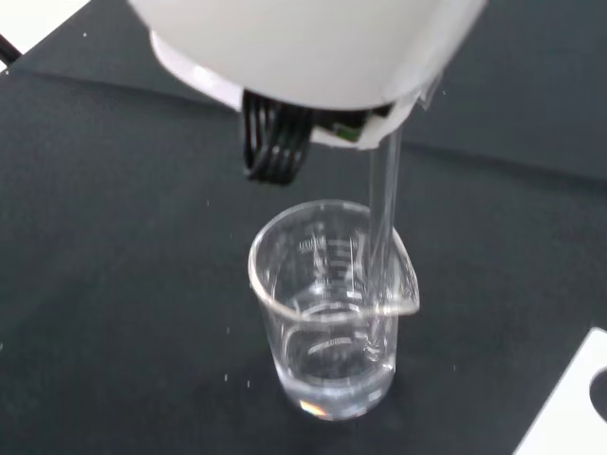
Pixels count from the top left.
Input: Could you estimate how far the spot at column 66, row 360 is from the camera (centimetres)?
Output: roughly 33.3 centimetres
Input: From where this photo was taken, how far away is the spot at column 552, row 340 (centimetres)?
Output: roughly 31.5 centimetres
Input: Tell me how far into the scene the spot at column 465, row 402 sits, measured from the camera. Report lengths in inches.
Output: roughly 11.7 inches
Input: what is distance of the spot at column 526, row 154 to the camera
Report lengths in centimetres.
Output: roughly 40.9 centimetres
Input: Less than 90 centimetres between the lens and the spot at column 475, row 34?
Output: yes
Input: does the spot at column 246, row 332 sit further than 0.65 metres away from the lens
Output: no
